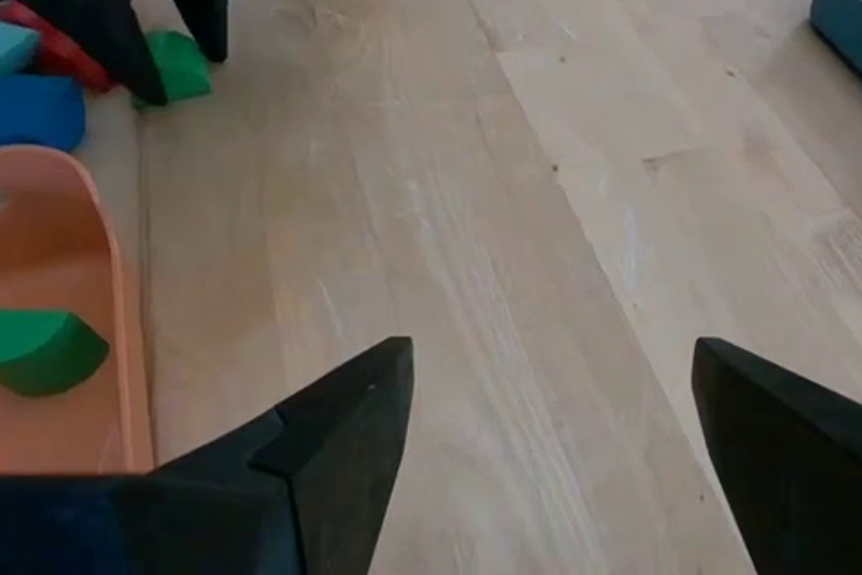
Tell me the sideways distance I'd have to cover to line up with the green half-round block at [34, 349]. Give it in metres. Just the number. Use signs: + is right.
-0.164
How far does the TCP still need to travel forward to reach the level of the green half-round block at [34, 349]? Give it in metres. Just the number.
0.069
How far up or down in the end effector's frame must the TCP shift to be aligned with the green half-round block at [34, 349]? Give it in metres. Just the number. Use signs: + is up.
-0.039
